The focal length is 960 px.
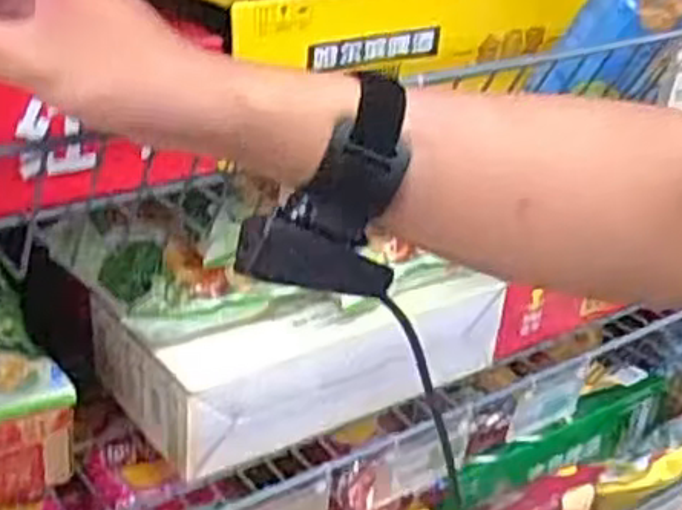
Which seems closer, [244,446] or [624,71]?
[624,71]

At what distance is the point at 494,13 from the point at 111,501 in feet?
1.81

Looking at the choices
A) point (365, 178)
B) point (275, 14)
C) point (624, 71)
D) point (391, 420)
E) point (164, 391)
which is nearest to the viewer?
point (365, 178)

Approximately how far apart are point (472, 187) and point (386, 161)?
0.04 m

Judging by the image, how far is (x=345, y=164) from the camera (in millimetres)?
417

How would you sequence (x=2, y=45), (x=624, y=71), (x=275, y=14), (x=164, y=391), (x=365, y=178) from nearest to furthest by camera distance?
(x=2, y=45) → (x=365, y=178) → (x=275, y=14) → (x=624, y=71) → (x=164, y=391)

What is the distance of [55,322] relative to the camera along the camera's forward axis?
98.5 cm

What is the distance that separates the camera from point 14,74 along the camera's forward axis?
0.39m

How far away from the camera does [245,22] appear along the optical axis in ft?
2.04

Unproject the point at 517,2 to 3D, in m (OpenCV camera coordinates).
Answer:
(0.135, -0.196, 0.757)

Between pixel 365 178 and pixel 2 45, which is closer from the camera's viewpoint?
pixel 2 45

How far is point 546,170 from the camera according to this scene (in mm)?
426

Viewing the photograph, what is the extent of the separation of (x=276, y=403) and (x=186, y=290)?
0.428 feet

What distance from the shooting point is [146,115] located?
40.2 cm

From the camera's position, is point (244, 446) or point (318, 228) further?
point (244, 446)

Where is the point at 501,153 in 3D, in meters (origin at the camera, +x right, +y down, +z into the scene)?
(0.070, -0.044, 0.428)

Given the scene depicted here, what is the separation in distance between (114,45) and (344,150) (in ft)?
0.35

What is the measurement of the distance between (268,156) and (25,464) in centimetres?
45.9

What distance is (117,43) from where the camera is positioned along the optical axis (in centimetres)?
38.9

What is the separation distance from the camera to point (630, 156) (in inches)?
16.89

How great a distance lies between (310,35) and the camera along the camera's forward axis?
655 mm

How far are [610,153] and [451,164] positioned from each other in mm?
70

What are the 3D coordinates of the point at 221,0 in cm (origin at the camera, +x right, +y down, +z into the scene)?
(-8.0, -17.0, 63.8)
